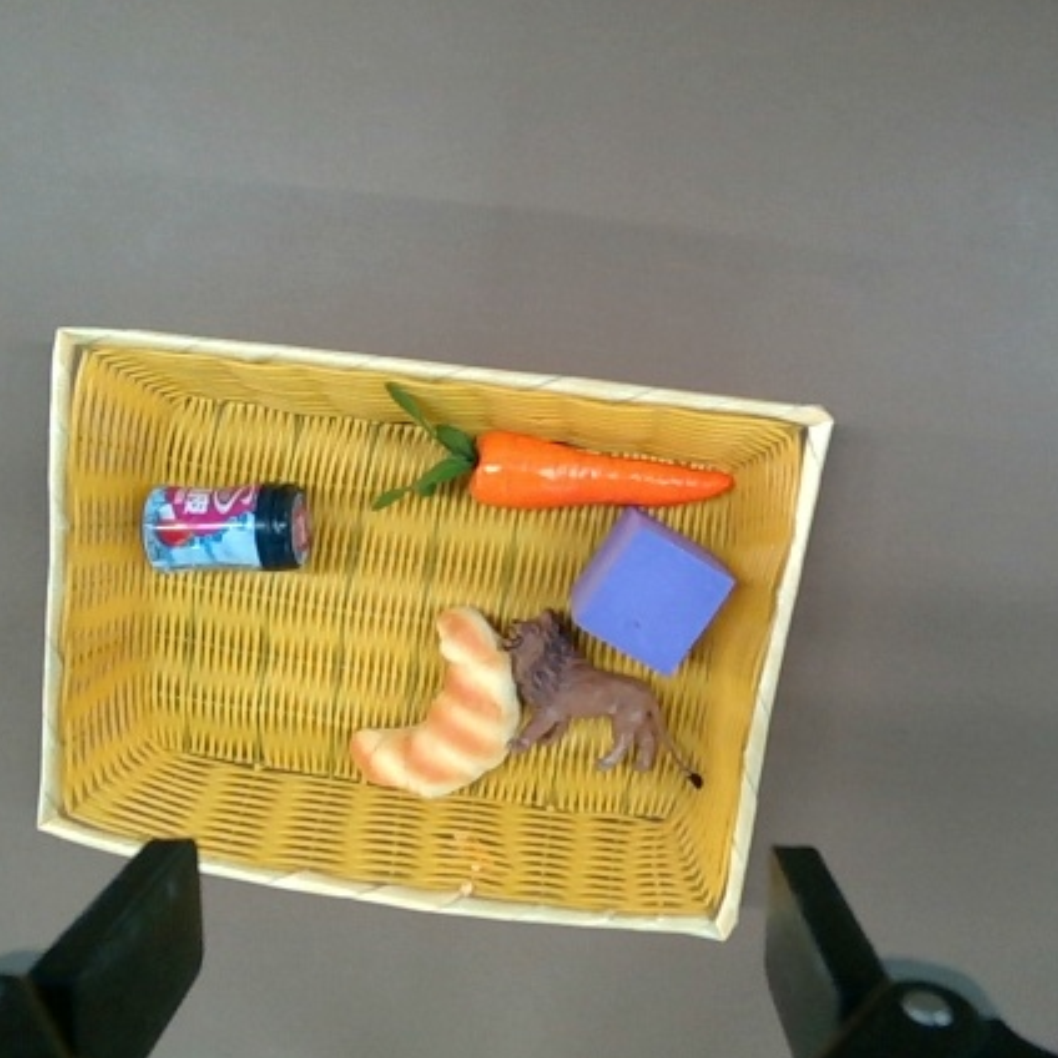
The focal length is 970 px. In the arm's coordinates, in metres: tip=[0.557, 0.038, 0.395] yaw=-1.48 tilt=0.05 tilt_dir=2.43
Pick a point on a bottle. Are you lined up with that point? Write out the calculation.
Bottle: pixel (255, 525)
Going straight down, the gripper lands at: (554, 519)
Gap right in the image ~ -0.154 m
Gap up in the image ~ 0.005 m
Image right, in the arm's axes = (cos(yaw), sin(yaw)) = (cos(-1.48), sin(-1.48)) = (0.091, -0.996)
Image up, in the arm's axes = (-sin(yaw), cos(yaw)) = (0.996, 0.091)
Move = gap right * image right + gap up * image up = -0.154 * (0.091, -0.996) + 0.005 * (0.996, 0.091) = (-0.009, 0.154) m
Target = tip + move = (0.557, 0.038) + (-0.009, 0.154) = (0.548, 0.192) m
Length of the move = sqrt((-0.009)**2 + 0.154**2) = 0.154 m
Lined up (within 0.02 m)? 0.154 >= 0.02, so no
